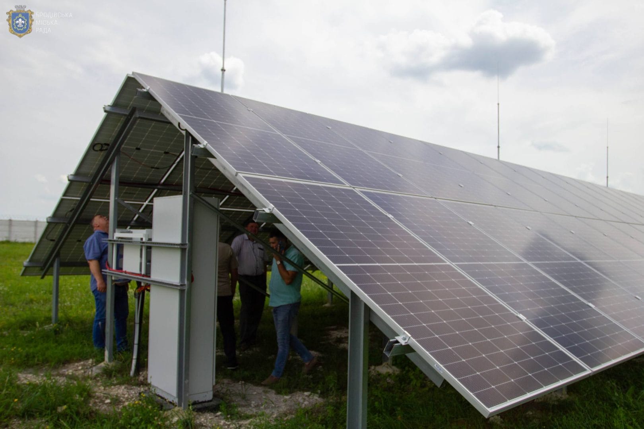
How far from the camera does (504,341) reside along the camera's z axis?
14.0ft

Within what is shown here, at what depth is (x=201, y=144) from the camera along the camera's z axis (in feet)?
19.4

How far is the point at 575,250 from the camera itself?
8023 millimetres

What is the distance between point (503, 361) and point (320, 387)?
393 centimetres

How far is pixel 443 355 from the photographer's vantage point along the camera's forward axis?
3764mm

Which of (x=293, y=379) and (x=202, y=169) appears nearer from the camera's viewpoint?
(x=293, y=379)

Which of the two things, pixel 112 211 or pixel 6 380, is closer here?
pixel 6 380

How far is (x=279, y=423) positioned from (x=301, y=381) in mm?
1914

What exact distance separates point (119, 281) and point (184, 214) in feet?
8.64

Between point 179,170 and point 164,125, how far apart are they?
1.65 m

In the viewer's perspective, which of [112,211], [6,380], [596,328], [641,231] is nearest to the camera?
[596,328]

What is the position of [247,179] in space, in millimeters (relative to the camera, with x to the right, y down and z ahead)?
(-779, -370, 5277)

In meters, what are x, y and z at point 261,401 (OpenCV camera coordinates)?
(-0.83, 2.57, 6.89)

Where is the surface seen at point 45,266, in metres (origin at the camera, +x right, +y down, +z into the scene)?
(-6.04, 1.14, 10.99)

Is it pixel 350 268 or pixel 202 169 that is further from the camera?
pixel 202 169

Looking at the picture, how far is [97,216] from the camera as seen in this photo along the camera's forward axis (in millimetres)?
8883

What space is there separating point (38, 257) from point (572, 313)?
34.2 feet

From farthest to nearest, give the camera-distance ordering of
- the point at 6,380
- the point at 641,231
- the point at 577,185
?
the point at 577,185
the point at 641,231
the point at 6,380

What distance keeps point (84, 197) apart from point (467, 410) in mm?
7548

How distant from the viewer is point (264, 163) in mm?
5953

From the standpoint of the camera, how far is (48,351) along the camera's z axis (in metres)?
8.74

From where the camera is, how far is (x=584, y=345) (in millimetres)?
4828

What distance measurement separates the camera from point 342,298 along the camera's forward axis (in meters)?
6.48
